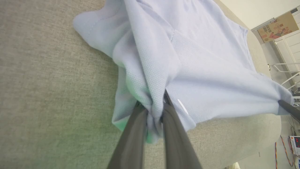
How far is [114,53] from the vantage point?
0.093 meters

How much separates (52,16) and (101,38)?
4.9 cm

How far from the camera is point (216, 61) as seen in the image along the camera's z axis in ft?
0.560

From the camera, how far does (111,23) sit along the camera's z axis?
11.3cm

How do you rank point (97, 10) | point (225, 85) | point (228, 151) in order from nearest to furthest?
point (97, 10) < point (225, 85) < point (228, 151)

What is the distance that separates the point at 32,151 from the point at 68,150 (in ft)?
0.085

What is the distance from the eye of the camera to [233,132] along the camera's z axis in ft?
0.724

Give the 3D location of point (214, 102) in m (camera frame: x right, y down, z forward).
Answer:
(0.092, 0.032, 0.162)

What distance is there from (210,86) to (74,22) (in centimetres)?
18.1

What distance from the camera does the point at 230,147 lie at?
0.214 m

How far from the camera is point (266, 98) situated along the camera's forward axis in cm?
23.6

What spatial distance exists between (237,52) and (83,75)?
1.069 feet

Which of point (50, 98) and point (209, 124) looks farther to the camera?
point (209, 124)

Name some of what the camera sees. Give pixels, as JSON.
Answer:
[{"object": "cardboard box", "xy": [276, 28]}]

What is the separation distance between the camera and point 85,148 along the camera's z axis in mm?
102

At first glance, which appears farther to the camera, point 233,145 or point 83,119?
point 233,145

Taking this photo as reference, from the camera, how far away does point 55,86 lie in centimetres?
9.6

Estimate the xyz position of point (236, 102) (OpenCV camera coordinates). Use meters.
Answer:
(0.149, 0.038, 0.192)
